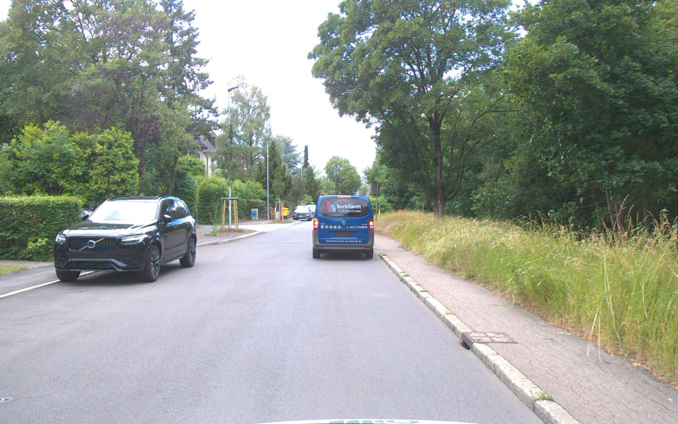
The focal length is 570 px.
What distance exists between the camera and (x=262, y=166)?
208 ft

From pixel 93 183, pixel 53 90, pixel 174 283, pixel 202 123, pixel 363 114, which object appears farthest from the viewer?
pixel 202 123

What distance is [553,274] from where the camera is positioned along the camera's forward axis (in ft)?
24.6

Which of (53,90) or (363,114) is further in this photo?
(363,114)

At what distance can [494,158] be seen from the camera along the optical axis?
4468 cm

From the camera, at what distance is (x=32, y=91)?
2608cm

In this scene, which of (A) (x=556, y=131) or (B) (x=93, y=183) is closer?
(A) (x=556, y=131)

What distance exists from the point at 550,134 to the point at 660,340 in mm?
13664

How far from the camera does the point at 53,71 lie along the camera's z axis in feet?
86.9

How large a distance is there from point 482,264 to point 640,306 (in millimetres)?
5579

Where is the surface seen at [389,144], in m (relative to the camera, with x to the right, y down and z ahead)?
(2.96, -3.98, 37.35)

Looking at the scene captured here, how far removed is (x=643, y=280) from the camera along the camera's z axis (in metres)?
5.98

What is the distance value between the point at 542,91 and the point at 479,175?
2717 cm

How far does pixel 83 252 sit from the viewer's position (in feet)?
36.3

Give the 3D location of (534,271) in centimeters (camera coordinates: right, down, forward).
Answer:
(258, 82, 777)

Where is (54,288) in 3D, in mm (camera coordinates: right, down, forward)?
(-5463, 1438, 10726)

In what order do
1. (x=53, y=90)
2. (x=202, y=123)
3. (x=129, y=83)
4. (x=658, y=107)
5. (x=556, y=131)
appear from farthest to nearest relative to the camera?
1. (x=202, y=123)
2. (x=53, y=90)
3. (x=129, y=83)
4. (x=556, y=131)
5. (x=658, y=107)

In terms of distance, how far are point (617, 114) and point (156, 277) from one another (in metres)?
13.4

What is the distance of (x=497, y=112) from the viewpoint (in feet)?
132

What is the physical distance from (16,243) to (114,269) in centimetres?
646

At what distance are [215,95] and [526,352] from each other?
58.7 metres

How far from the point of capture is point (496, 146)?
45890 mm

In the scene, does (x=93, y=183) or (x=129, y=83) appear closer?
(x=93, y=183)
